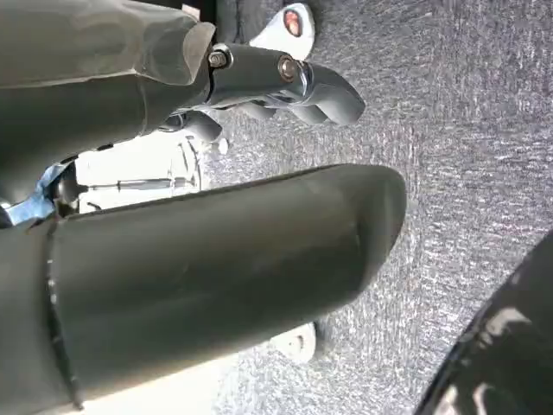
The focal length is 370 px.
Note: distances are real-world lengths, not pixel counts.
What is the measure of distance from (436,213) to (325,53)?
1.172 feet

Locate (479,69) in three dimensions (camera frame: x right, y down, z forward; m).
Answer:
(0.249, -0.170, 0.460)

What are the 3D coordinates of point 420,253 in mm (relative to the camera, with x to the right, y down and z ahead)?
(208, 67, 540)

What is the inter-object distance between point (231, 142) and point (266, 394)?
2.121 ft

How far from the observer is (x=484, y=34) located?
17.84 inches

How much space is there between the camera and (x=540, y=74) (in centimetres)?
40.9

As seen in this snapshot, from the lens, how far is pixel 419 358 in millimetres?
548

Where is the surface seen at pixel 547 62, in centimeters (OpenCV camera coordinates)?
(29.1, -15.6, 40.3)

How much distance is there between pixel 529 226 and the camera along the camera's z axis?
16.71 inches

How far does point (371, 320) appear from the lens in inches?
24.49

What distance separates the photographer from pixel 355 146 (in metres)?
0.631

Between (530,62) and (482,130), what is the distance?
8.5cm

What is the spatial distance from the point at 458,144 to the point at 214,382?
1.018 meters

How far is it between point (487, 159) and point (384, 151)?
15.7 cm

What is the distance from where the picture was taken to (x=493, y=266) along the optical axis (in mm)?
458

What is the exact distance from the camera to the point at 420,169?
0.534 m

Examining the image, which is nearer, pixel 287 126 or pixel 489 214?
pixel 489 214

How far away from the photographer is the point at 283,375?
83.9cm

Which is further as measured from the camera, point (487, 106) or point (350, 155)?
point (350, 155)

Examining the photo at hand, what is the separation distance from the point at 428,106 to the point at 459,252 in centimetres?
20.3
